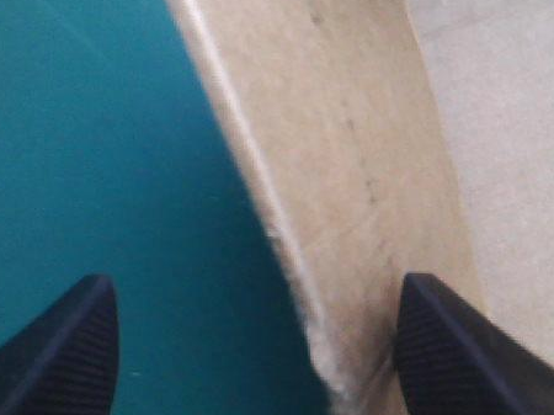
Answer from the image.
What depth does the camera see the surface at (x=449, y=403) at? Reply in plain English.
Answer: The surface at (x=449, y=403) sits about 97 millimeters away.
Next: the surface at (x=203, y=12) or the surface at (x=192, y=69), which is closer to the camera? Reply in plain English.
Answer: The surface at (x=203, y=12).
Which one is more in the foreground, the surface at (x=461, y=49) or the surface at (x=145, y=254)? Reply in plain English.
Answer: It looks like the surface at (x=461, y=49) is nearer.
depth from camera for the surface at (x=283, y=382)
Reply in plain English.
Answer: About 224 millimeters.
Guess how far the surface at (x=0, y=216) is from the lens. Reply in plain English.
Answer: 222 millimeters from the camera.
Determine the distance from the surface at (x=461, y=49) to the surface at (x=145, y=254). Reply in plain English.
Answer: Straight line: 125 millimeters.
